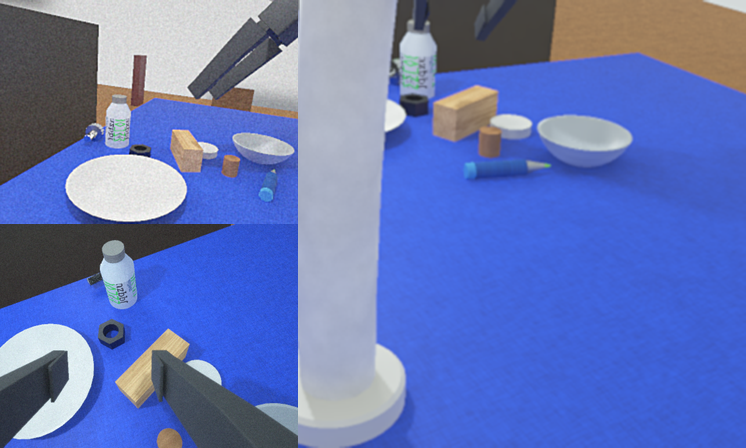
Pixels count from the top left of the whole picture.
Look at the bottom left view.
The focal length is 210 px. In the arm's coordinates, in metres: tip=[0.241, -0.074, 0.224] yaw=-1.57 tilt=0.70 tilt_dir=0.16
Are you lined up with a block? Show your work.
Block: at (141, 368)
Going straight down, the gripper lands at: (129, 401)
Error right in the image ≈ 0.021 m
Error up in the image ≈ 0.030 m
Image right, in the arm's axes = (cos(yaw), sin(yaw)) = (cos(-1.57), sin(-1.57)) = (0.001, -1.000)
Image up, in the arm's axes = (-sin(yaw), cos(yaw)) = (1.000, 0.001)
Move = error right × image right + error up × image up = 0.021 × (0.001, -1.000) + 0.030 × (1.000, 0.001) = (0.030, -0.021) m
New position = tip + move = (0.241, -0.074) + (0.030, -0.021) = (0.271, -0.095) m
Length of the move = √(0.030² + (-0.021)²) = 0.037 m
Lined up (within 0.02 m)? 0.037 ≥ 0.02, so no
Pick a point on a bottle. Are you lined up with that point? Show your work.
Bottle: at (118, 275)
Going straight down, the gripper lands at: (129, 401)
Error right in the image ≈ -0.003 m
Error up in the image ≈ 0.156 m
Image right, in the arm's axes = (cos(yaw), sin(yaw)) = (cos(-1.57), sin(-1.57)) = (0.001, -1.000)
Image up, in the arm's axes = (-sin(yaw), cos(yaw)) = (1.000, 0.001)
Move = error right × image right + error up × image up = -0.003 × (0.001, -1.000) + 0.156 × (1.000, 0.001) = (0.156, 0.003) m
New position = tip + move = (0.241, -0.074) + (0.156, 0.003) = (0.397, -0.071) m
Length of the move = √(0.156² + 0.003²) = 0.156 m
Lined up (within 0.02 m)? 0.156 ≥ 0.02, so no
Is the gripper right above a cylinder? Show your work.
Cylinder: at (169, 438)
Going straight down, the gripper lands at: (129, 401)
Error right in the image ≈ 0.047 m
Error up in the image ≈ -0.048 m
Image right, in the arm's axes = (cos(yaw), sin(yaw)) = (cos(-1.57), sin(-1.57)) = (0.001, -1.000)
Image up, in the arm's axes = (-sin(yaw), cos(yaw)) = (1.000, 0.001)
Move = error right × image right + error up × image up = 0.047 × (0.001, -1.000) + (-0.048) × (1.000, 0.001) = (-0.048, -0.047) m
New position = tip + move = (0.241, -0.074) + (-0.048, -0.047) = (0.193, -0.121) m
Length of the move = √((-0.048)² + (-0.047)²) = 0.067 m
Lined up (within 0.02 m)? 0.067 ≥ 0.02, so no
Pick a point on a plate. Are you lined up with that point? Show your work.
Plate: at (35, 348)
Going straight down, the gripper lands at: (129, 401)
Error right in the image ≈ -0.149 m
Error up in the image ≈ 0.085 m
Image right, in the arm's axes = (cos(yaw), sin(yaw)) = (cos(-1.57), sin(-1.57)) = (0.001, -1.000)
Image up, in the arm's axes = (-sin(yaw), cos(yaw)) = (1.000, 0.001)
Move = error right × image right + error up × image up = -0.149 × (0.001, -1.000) + 0.085 × (1.000, 0.001) = (0.085, 0.149) m
New position = tip + move = (0.241, -0.074) + (0.085, 0.149) = (0.326, 0.075) m
Length of the move = √(0.085² + 0.149²) = 0.172 m
Lined up (within 0.02 m)? 0.172 ≥ 0.02, so no
